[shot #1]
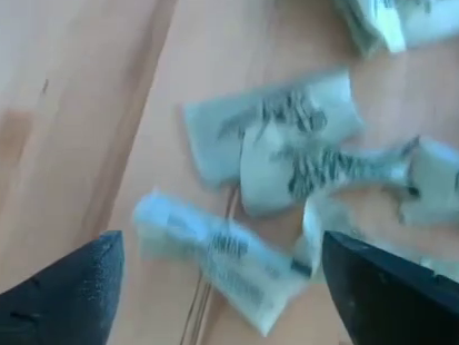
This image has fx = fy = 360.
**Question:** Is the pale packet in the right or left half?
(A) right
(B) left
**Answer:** (A)

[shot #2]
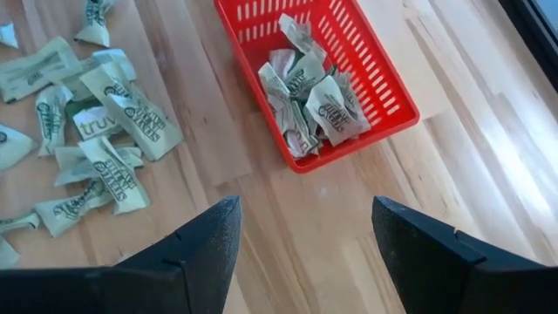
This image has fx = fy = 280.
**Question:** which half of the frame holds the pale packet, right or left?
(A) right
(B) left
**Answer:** (B)

